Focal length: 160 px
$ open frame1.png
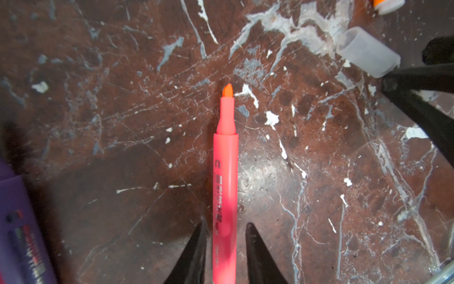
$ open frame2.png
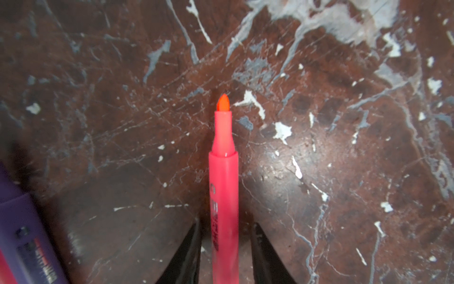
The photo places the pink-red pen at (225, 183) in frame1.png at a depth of nine centimetres.
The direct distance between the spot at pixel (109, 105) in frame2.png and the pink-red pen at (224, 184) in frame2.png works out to seven centimetres.
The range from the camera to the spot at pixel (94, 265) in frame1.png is ten centimetres.
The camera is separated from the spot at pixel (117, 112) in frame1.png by nine centimetres.
